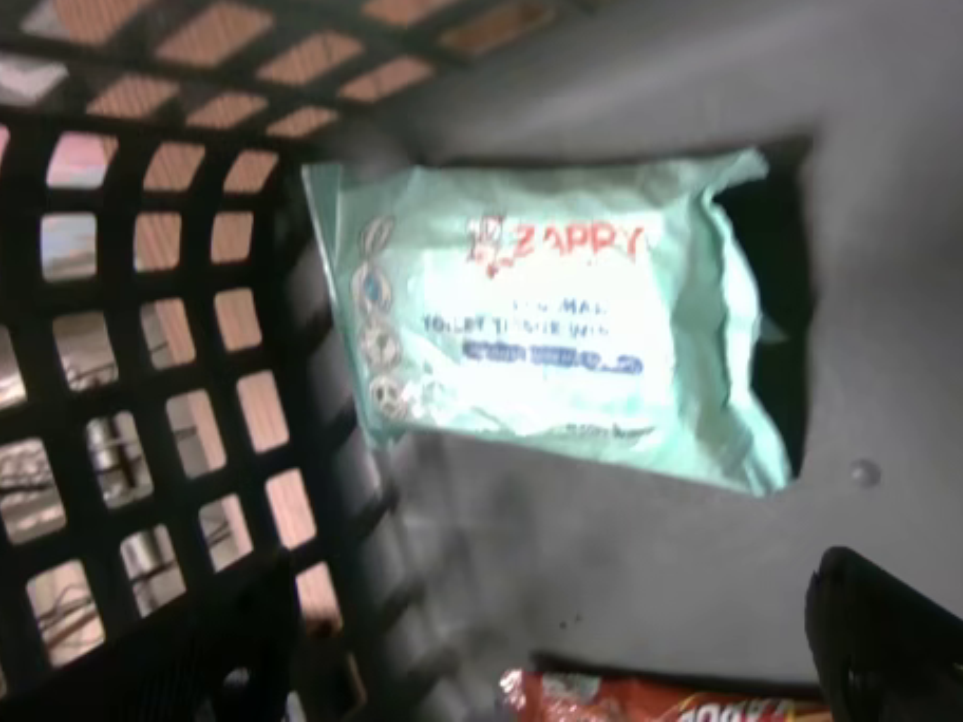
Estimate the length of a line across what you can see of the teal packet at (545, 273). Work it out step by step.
True size: about 7.0 cm
Endpoints: (543, 169), (551, 450)
Size in the image = sqrt((551 - 543)^2 + (450 - 169)^2) = 281 px
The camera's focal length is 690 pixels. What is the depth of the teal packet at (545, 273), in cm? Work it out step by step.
Distance = focal length * true size / size in the image = 690 * 7.0 / 281 = 17.2 cm
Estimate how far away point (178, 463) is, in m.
0.209
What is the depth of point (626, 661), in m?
0.201
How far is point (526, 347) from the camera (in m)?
0.168
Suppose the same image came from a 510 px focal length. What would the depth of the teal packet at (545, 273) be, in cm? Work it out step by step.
Distance = focal length * true size / size in the image = 510 * 7.0 / 281 = 12.7 cm
